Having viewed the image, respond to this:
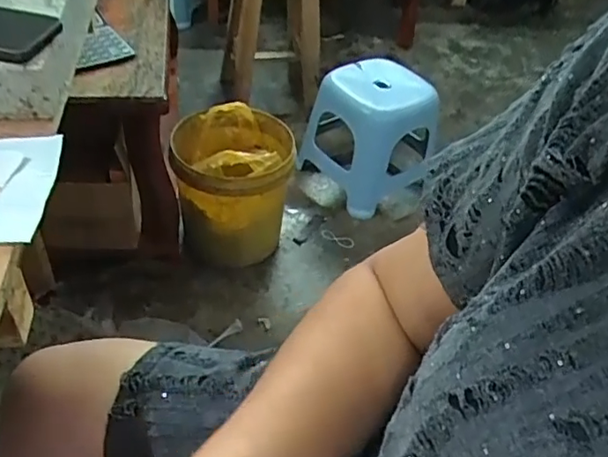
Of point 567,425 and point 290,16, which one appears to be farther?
point 290,16

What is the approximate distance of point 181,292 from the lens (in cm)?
125.1

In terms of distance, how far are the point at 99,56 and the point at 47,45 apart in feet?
1.99

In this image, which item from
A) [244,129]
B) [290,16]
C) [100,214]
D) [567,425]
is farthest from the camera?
[290,16]

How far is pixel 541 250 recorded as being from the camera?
8.98 inches

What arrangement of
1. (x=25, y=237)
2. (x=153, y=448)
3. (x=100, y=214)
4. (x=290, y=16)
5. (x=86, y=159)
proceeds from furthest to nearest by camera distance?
1. (x=290, y=16)
2. (x=100, y=214)
3. (x=86, y=159)
4. (x=153, y=448)
5. (x=25, y=237)

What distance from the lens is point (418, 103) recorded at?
143.8 centimetres

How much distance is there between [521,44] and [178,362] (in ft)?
7.90

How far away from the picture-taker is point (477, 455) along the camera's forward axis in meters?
0.20

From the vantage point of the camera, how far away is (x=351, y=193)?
148.5 centimetres

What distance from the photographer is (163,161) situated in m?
1.17

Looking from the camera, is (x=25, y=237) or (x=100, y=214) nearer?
(x=25, y=237)

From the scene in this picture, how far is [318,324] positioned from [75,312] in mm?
1010

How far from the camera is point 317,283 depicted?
1.37m

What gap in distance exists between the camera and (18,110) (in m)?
0.52

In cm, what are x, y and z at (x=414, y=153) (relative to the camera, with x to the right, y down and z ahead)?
(29.9, -20.1, 154.0)

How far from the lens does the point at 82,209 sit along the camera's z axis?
115.9cm

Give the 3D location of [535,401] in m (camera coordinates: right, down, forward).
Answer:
(0.079, 0.059, 0.195)

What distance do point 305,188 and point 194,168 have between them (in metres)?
0.52

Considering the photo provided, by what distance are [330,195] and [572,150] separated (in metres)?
1.39

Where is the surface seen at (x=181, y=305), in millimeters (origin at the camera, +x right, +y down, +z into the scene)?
(-265, 167, 1234)

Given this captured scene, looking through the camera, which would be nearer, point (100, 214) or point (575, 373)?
point (575, 373)

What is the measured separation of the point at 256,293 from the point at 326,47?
114.2 centimetres
